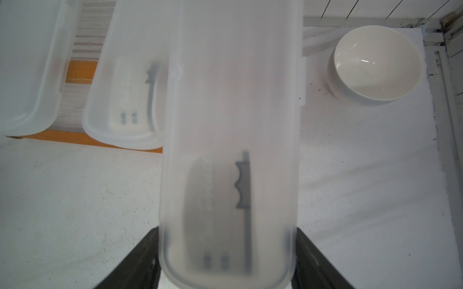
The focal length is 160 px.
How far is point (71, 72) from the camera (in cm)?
16.4
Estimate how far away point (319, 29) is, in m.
0.33
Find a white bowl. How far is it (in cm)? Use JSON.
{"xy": [375, 66], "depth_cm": 27.4}
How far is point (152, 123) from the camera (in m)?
0.12
